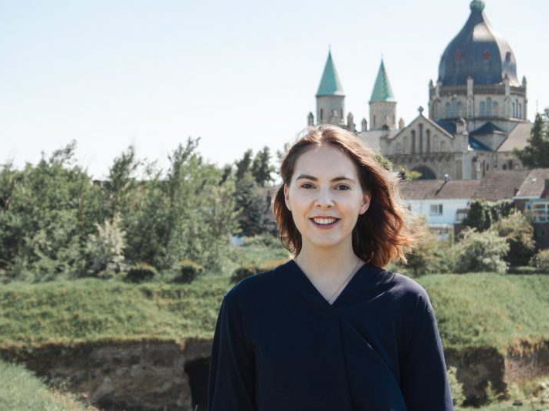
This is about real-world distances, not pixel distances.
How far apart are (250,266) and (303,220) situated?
2987 cm

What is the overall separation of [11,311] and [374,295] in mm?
26571

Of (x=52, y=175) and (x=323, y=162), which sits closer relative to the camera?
(x=323, y=162)

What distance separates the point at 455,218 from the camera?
55.7 m

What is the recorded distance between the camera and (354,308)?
3.58 metres

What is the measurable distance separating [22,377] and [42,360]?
6.11 m

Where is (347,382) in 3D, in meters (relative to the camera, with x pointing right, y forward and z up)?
(0.31, 3.51, -0.75)

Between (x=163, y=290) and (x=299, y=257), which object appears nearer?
(x=299, y=257)

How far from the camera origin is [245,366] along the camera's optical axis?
3664 millimetres

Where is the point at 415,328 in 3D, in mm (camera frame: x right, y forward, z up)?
(612, 3612, -534)

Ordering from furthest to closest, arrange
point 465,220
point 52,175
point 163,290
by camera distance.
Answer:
point 465,220, point 52,175, point 163,290

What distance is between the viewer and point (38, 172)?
121ft

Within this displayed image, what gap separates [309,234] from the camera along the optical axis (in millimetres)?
3757

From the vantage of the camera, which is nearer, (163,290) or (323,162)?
(323,162)

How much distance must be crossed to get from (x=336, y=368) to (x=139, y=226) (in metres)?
32.5

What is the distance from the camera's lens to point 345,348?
3.54 meters

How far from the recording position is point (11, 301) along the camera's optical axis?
1139 inches

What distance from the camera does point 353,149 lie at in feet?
12.5

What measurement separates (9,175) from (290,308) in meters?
35.4

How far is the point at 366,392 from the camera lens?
3.48 meters

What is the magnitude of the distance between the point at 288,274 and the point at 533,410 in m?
20.7

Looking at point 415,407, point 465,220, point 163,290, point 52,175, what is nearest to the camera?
point 415,407

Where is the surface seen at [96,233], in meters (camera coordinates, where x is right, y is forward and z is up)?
(-7.61, 35.42, -1.19)
